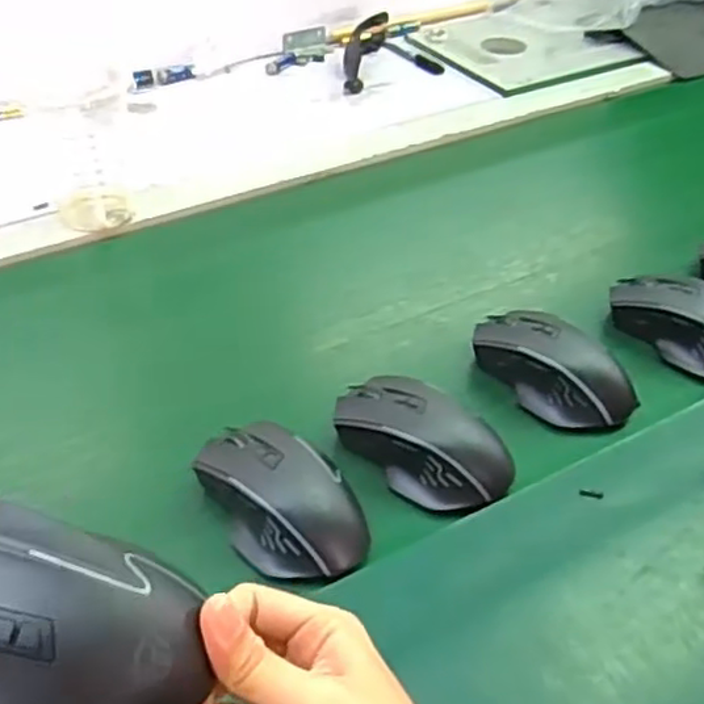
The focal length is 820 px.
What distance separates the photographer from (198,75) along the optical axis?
3.146 feet

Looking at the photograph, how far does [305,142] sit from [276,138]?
0.105 ft

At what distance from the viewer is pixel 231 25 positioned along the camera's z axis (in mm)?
962

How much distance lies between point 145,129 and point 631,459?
0.61 metres

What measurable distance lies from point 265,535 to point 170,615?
0.584 ft

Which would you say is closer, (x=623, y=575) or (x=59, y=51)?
(x=623, y=575)

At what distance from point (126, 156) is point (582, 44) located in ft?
1.95

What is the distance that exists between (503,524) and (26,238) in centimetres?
46.5

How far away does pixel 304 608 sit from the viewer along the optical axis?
1.069 feet

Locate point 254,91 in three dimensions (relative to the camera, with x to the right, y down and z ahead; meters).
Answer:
(-0.113, -0.299, 0.940)

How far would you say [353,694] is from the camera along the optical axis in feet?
0.94

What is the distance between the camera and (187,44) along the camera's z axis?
0.94 metres

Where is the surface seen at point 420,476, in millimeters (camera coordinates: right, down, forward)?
(41, 75, 500)

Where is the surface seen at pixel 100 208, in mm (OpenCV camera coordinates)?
(-218, -125, 706)

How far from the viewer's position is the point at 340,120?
891 mm

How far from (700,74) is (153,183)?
0.67 m

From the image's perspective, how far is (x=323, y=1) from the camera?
1.02 metres

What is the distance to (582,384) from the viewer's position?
53.5 cm

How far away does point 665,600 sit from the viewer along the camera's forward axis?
1.454ft
